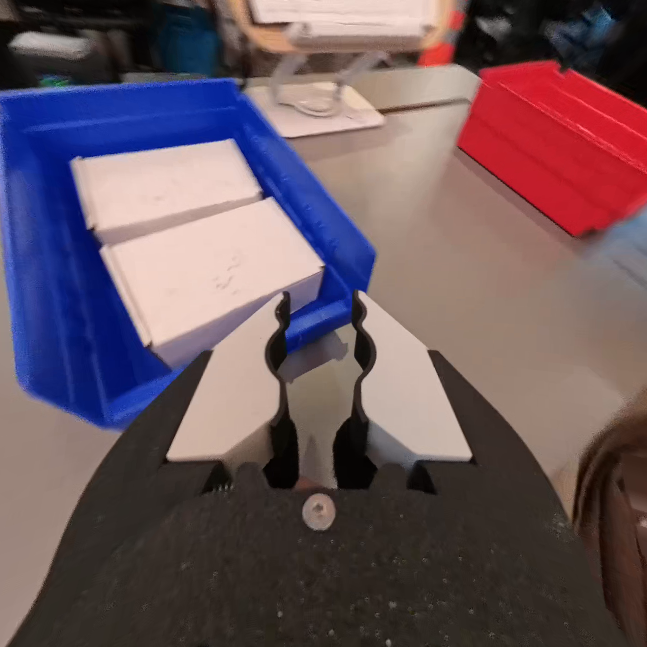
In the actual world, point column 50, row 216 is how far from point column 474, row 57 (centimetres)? Around 377.6 centimetres.
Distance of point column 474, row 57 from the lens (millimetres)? That's 2579 millimetres.
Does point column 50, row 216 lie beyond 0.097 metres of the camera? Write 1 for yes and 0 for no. 1
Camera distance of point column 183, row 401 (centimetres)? Its depth is about 7.6 centimetres.
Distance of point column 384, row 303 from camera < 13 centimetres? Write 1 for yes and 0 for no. 0
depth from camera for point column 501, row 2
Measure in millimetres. It's 1915 millimetres away.
